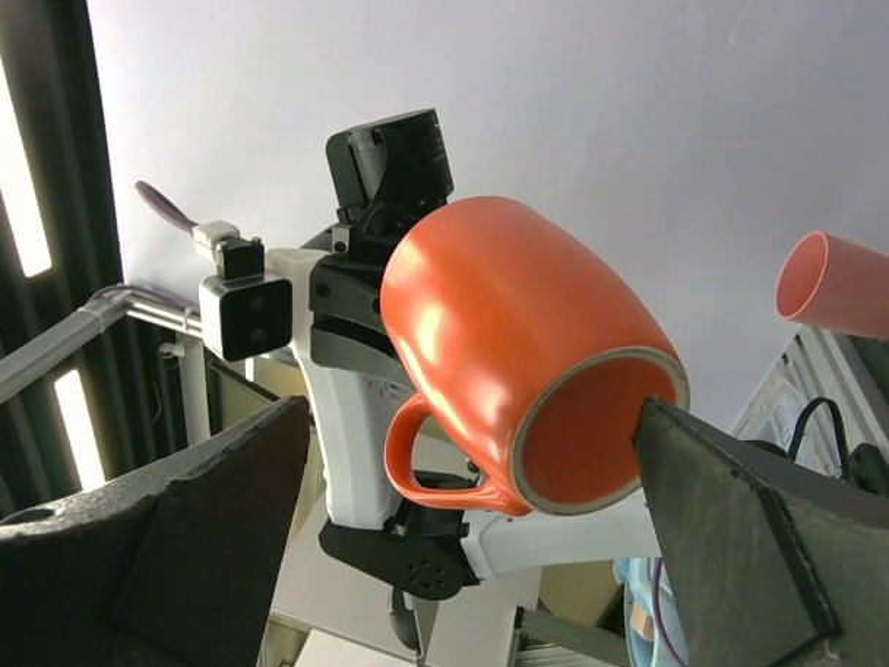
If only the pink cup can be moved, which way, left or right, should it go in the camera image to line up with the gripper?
Left.
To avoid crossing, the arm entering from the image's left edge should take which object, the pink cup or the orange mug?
The orange mug.
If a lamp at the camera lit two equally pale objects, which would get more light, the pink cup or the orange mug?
The orange mug.
